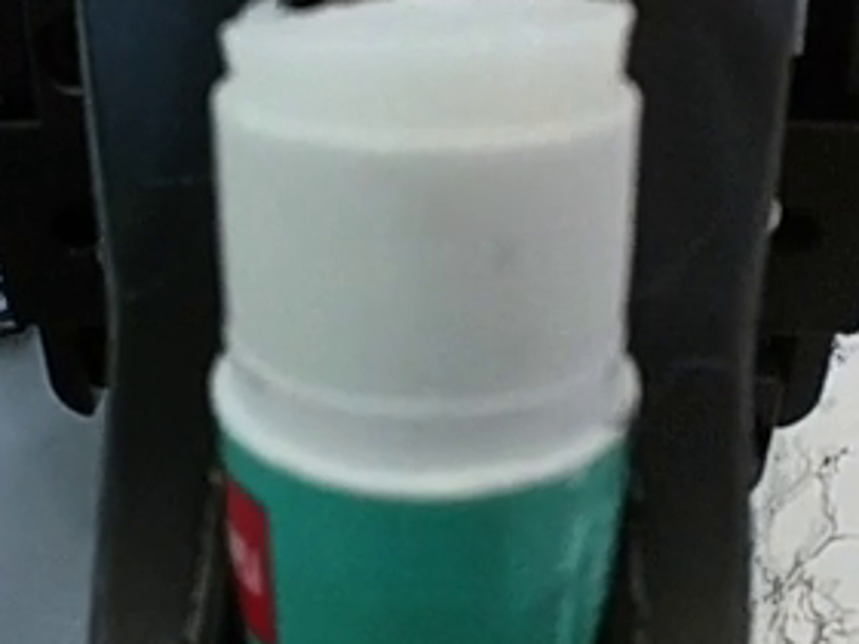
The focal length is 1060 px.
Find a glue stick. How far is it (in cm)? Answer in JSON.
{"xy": [424, 391], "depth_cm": 4.1}
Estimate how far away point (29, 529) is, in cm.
72.3
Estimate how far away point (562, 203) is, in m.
0.040
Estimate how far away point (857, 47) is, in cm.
10.5
